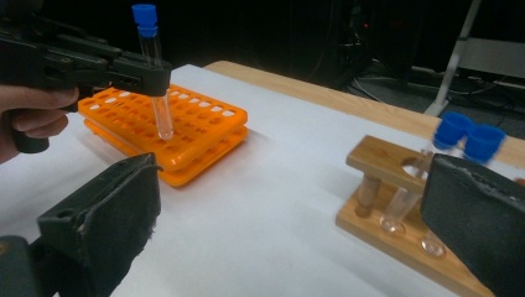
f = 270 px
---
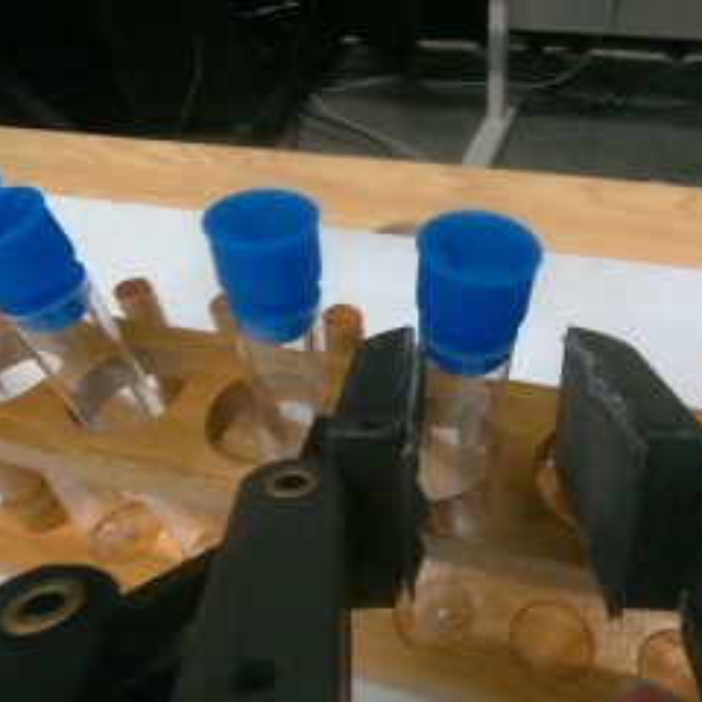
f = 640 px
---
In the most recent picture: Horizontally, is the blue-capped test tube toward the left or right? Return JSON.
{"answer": "right"}

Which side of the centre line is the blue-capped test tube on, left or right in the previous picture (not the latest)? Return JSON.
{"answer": "left"}

